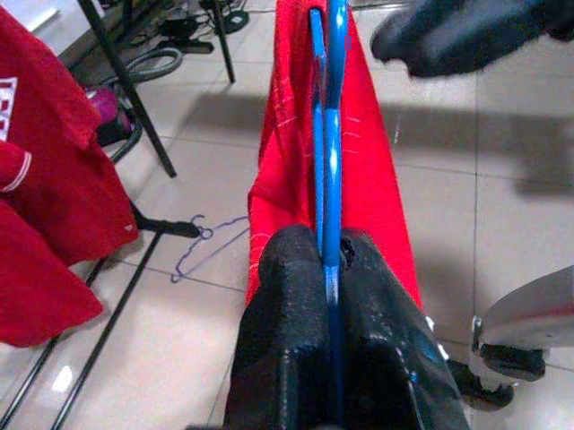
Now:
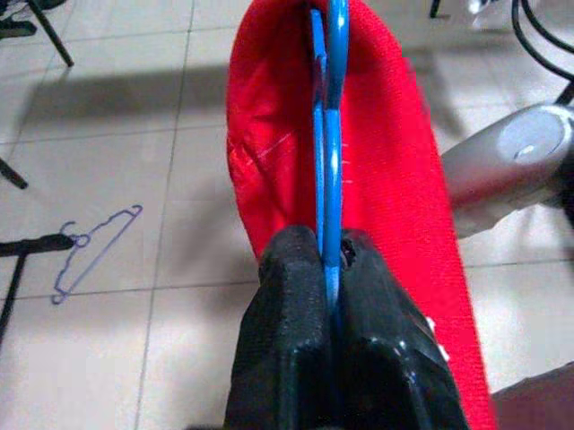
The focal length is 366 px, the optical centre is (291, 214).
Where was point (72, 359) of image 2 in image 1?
[174, 334]
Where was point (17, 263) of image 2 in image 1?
[153, 239]
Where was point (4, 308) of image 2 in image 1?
[135, 273]
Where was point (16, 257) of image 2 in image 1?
[154, 233]
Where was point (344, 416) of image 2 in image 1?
on the gripper
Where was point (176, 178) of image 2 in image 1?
hidden
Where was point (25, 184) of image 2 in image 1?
[174, 174]
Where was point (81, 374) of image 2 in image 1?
[178, 350]
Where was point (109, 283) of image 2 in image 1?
[219, 277]
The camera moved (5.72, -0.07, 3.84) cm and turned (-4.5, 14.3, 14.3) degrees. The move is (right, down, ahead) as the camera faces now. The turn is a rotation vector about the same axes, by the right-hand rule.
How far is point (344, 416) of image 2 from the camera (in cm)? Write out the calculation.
Same point in image 1: it moves with the camera, so can't triangulate
Estimated depth ≈ 6.3 cm
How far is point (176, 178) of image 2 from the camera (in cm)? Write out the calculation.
Same point in image 1: hidden, so can't triangulate
Estimated depth ≈ 105.2 cm
